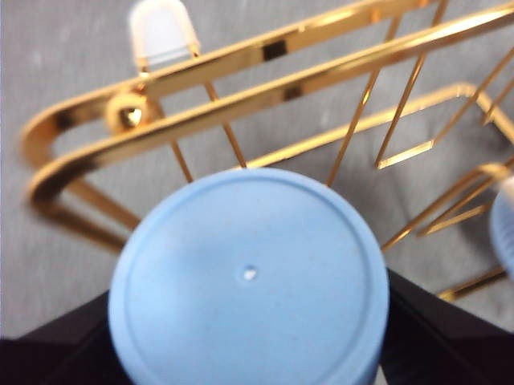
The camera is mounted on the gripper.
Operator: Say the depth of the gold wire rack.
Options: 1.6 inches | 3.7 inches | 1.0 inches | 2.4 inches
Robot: 3.7 inches
